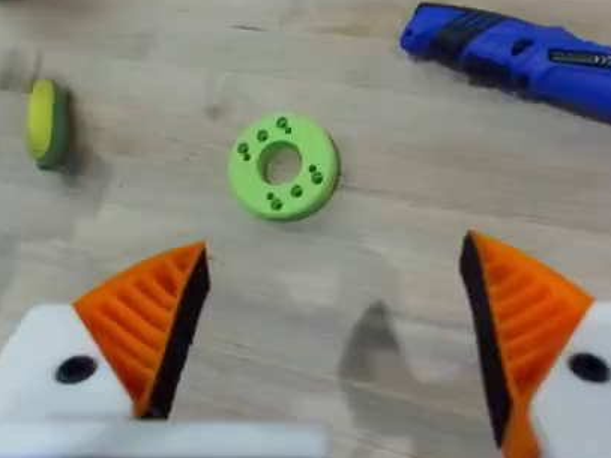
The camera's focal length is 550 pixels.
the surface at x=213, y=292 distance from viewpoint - 45.5 cm
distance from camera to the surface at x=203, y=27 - 51.1 cm
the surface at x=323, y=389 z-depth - 41.7 cm
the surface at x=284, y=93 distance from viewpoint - 47.6 cm
